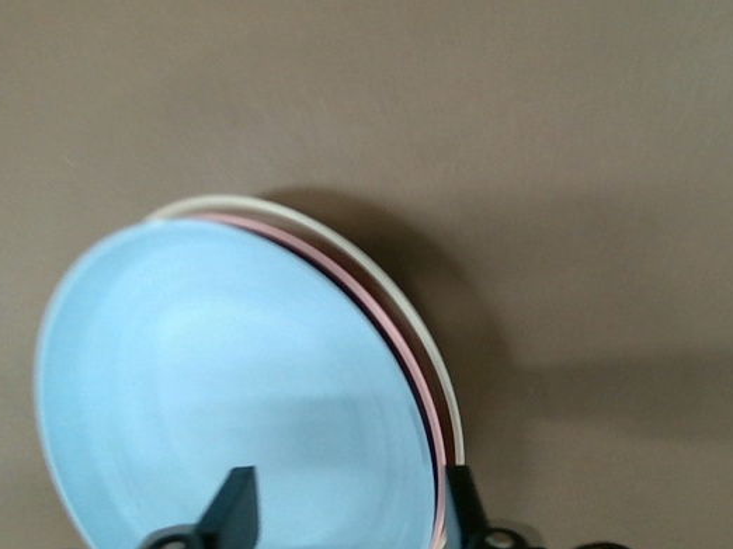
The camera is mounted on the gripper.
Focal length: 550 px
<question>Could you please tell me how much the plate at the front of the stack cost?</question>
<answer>I'm sorry, but I can't tell its price from the photo.</answer>
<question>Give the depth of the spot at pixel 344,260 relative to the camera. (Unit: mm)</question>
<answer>roughly 196 mm</answer>
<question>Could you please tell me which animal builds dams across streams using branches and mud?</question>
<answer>The beaver</answer>
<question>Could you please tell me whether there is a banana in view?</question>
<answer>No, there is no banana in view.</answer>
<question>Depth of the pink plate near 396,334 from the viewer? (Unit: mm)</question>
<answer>roughly 179 mm</answer>
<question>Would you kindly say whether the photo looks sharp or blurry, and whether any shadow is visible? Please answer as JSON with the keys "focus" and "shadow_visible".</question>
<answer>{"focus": "blurry", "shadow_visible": true}</answer>
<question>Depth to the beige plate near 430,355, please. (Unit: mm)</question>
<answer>roughly 190 mm</answer>
